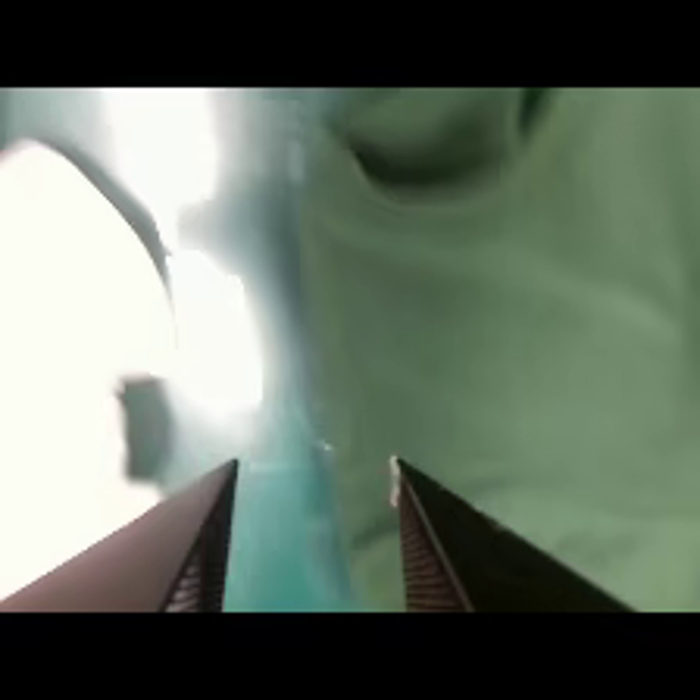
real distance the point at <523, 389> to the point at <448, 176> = 8.8 centimeters.
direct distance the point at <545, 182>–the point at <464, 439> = 10.2 centimeters.
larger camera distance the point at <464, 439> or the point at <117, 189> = The point at <464, 439>.
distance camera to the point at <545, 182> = 26.1 centimeters.
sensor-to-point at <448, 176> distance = 26.0 centimeters.
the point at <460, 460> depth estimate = 30.0 centimeters.
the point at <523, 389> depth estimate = 29.1 centimeters.
